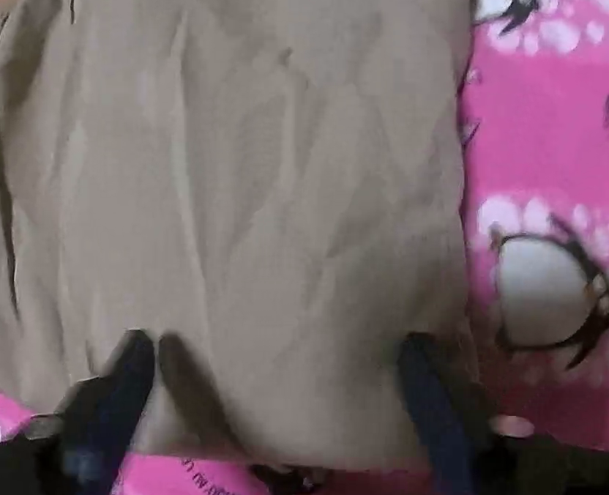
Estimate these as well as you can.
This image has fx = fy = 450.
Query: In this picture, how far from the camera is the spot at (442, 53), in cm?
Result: 13.9 centimeters, roughly.
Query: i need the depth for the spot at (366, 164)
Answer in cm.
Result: 13.2 centimeters, roughly.
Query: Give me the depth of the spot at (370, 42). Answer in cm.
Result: Somewhere near 14.2 centimeters.
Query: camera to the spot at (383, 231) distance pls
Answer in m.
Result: It's 0.130 meters away.
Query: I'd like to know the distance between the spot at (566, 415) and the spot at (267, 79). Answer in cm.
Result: 15.5 centimeters
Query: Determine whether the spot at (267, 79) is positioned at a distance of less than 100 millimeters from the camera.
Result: no
